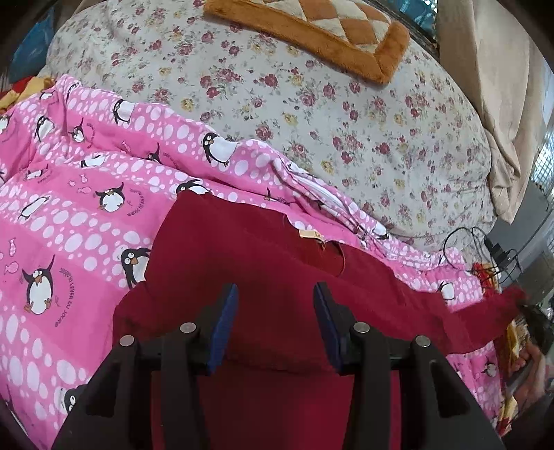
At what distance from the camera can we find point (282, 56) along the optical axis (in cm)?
28.8

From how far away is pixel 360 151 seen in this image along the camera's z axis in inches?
14.27

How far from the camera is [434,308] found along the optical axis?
27.6 centimetres

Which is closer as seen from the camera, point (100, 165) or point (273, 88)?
point (100, 165)

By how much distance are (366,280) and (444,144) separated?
42.0 cm

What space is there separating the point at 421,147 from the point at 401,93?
0.13 meters

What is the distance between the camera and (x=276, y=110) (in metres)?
0.32

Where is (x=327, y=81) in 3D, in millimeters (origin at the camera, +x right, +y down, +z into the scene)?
(94, -281, 317)

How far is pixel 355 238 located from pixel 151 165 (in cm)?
35.0

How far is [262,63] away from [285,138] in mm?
155

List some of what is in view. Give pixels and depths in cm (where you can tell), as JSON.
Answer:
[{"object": "pink penguin-print sheet", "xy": [86, 179]}, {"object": "dark red cloth garment", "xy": [242, 249]}, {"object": "floral quilt", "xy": [329, 122], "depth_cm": 34.3}]

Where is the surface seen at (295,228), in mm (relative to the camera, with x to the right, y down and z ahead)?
(26, -4, 306)

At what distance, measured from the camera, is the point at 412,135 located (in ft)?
1.19

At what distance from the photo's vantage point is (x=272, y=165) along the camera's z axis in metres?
0.30

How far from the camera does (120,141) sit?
255mm

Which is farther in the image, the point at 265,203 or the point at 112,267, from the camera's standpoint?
the point at 265,203

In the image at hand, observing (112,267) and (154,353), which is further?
(112,267)

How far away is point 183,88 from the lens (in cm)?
27.7
